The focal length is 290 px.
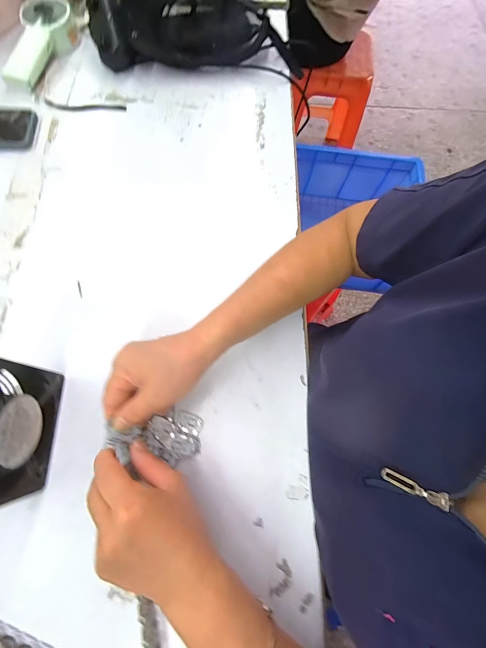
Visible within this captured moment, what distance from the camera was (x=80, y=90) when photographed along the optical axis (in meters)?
0.482

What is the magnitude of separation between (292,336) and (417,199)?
190mm

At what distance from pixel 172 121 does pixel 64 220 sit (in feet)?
0.770

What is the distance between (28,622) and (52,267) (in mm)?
370

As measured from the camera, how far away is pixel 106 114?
466mm

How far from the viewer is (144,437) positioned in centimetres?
31.5

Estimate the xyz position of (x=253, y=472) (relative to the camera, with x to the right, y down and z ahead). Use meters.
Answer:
(0.011, 0.161, 0.317)

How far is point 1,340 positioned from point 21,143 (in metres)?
0.301

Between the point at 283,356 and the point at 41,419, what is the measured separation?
265 mm

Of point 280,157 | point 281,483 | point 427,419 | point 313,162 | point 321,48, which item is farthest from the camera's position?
point 321,48

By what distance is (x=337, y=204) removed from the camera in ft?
2.684

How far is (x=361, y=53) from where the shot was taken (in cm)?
98.4

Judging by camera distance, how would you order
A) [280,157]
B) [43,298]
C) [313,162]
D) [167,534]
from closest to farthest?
1. [167,534]
2. [43,298]
3. [280,157]
4. [313,162]

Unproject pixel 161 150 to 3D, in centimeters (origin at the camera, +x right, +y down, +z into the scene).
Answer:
(-12.6, -26.9, 45.5)

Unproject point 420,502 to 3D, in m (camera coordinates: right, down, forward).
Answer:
(0.112, 0.112, 0.185)

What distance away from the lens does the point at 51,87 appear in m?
0.484

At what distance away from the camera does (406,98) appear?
1631mm

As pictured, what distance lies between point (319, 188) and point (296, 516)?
752 millimetres

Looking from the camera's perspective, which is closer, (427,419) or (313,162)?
(427,419)

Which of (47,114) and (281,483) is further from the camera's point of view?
(47,114)

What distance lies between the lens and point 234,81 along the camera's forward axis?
1.631 feet

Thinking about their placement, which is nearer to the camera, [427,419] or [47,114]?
[427,419]

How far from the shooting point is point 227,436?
1.073ft
